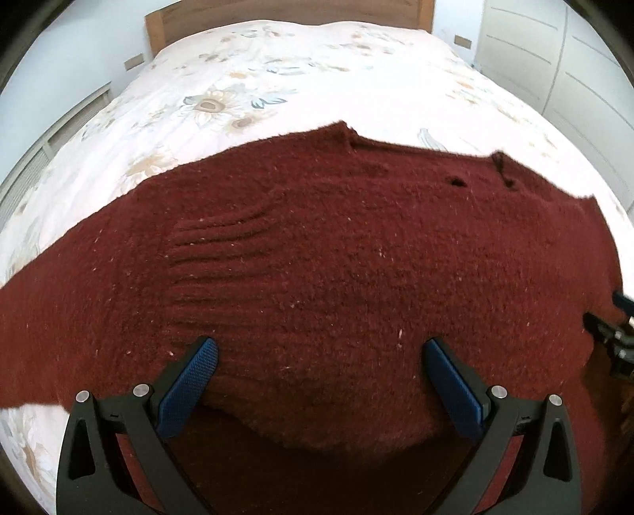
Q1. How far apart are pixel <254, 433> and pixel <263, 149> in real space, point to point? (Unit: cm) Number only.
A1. 16.2

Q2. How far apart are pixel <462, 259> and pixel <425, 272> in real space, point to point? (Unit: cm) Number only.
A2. 2.3

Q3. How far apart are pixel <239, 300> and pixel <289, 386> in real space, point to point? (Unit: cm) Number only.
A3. 4.4

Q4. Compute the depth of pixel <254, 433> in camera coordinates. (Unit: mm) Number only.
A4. 80

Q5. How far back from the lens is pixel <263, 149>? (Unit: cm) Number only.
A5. 14.8

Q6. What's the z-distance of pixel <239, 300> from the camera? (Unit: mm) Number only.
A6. 106

